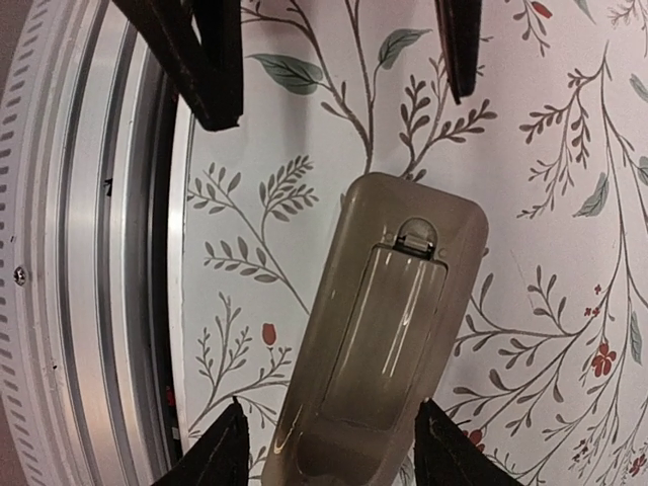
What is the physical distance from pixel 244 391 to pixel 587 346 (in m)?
0.147

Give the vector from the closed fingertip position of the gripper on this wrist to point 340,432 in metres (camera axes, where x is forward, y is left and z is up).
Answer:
(0.008, -0.003, -0.010)

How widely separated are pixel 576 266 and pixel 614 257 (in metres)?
0.023

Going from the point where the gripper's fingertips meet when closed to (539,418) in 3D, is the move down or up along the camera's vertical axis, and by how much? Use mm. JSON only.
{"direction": "down", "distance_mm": 24}

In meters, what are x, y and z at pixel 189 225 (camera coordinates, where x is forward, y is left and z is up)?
(0.130, 0.054, 0.006)

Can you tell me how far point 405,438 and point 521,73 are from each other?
148 millimetres

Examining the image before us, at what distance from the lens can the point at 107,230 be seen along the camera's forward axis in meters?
0.135

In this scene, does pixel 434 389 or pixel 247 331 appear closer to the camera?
pixel 434 389

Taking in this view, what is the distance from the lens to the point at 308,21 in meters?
0.126

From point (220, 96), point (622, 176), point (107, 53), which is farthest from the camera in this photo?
point (107, 53)

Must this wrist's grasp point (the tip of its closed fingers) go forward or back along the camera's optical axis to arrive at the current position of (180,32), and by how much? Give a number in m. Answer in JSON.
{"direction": "back", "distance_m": 0.025}

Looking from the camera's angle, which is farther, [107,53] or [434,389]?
[107,53]

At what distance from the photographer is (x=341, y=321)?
0.102 metres

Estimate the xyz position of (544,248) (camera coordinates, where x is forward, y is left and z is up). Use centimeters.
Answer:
(11.7, -8.5, -0.3)

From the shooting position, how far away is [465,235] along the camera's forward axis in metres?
0.099

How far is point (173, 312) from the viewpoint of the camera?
0.439 ft

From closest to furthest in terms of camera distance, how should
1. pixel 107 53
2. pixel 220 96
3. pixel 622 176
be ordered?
pixel 220 96, pixel 622 176, pixel 107 53

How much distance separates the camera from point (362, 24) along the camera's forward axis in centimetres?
12.4

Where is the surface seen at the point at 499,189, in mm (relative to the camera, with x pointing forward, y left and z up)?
(119, -66, 19)

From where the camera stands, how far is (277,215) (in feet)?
0.415

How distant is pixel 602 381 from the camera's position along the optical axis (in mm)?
113

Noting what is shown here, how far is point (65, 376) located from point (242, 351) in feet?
0.358

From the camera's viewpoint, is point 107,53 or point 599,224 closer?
point 599,224

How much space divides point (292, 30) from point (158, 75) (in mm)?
67

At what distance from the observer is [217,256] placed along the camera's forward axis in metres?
0.129

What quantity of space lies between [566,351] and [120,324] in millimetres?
193

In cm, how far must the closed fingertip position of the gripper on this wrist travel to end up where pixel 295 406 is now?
1.7
